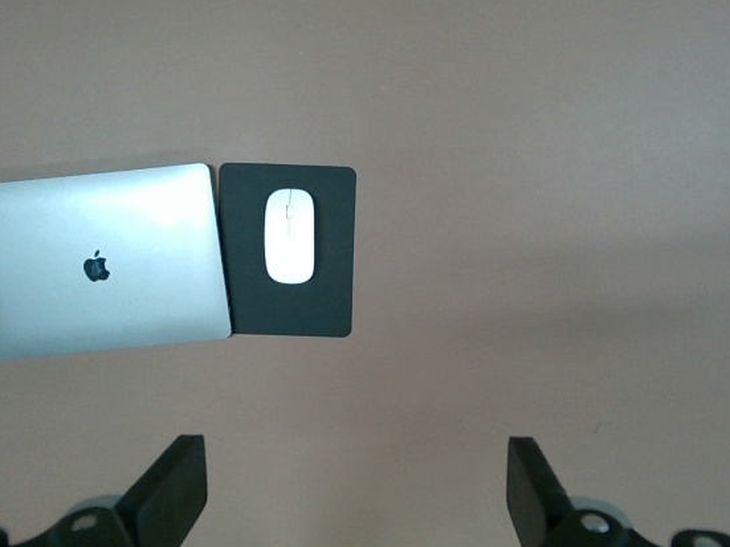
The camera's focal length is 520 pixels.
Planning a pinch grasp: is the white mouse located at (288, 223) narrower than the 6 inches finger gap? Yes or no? Yes.
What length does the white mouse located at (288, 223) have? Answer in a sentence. The overall length of the white mouse located at (288, 223) works out to 4.5 inches.
